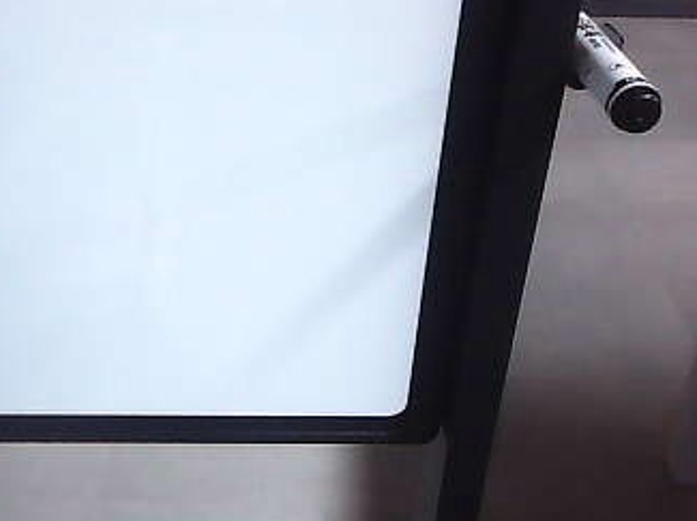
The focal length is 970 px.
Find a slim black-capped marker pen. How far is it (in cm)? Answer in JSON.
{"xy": [614, 80], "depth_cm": 31.8}
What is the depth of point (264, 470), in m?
1.445
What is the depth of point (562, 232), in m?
2.003
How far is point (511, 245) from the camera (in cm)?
38.3
